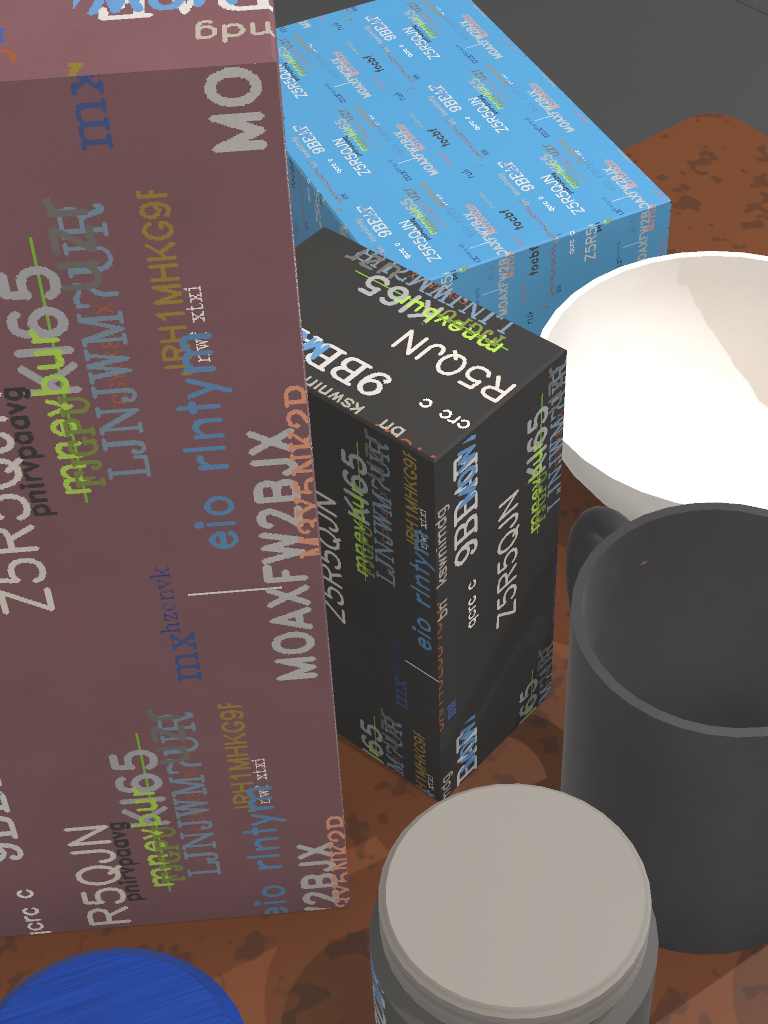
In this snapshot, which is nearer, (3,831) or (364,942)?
(3,831)

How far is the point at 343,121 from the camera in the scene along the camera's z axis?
0.781 m

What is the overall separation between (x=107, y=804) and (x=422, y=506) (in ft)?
0.412

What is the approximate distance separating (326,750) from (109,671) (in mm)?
69

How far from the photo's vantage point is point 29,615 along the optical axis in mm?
471

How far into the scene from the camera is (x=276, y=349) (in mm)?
414

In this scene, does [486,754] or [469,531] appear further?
[486,754]

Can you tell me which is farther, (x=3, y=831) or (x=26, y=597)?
(x=3, y=831)

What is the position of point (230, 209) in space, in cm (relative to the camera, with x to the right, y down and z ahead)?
(-3.2, -6.3, 38.6)

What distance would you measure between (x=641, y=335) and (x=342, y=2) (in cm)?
32.5

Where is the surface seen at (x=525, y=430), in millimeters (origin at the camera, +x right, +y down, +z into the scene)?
(40, -23, 527)

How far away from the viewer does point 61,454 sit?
0.432 m

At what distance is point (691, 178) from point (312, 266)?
1.106 feet

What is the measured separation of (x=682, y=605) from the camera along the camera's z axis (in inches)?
22.62

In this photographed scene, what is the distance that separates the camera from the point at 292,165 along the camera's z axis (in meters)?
0.765

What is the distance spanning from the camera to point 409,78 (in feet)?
2.632

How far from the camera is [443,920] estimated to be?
457mm

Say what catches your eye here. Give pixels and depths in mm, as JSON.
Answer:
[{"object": "box", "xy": [430, 509], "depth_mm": 508}, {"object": "jar", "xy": [513, 915], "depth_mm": 457}]
